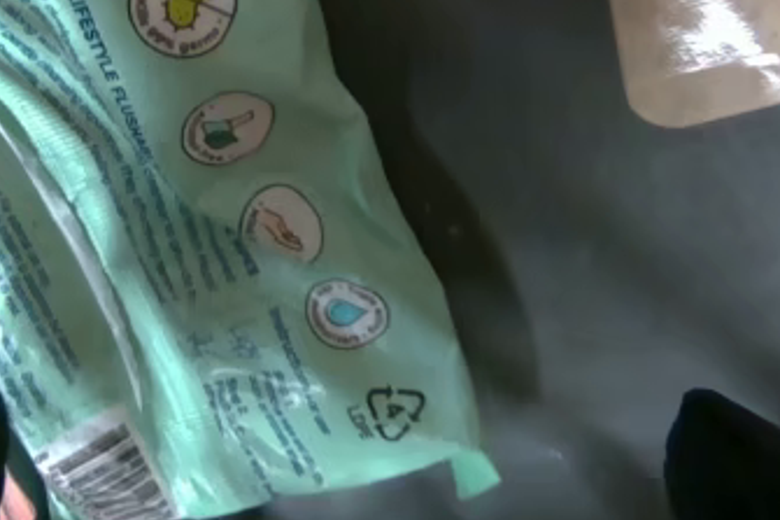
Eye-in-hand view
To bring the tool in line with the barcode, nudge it left.
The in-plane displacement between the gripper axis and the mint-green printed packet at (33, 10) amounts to 0.033 metres left and 0.049 metres up.
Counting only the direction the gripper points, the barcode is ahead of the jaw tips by 0.016 metres.
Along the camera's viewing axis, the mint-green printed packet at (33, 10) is 0.085 metres out.
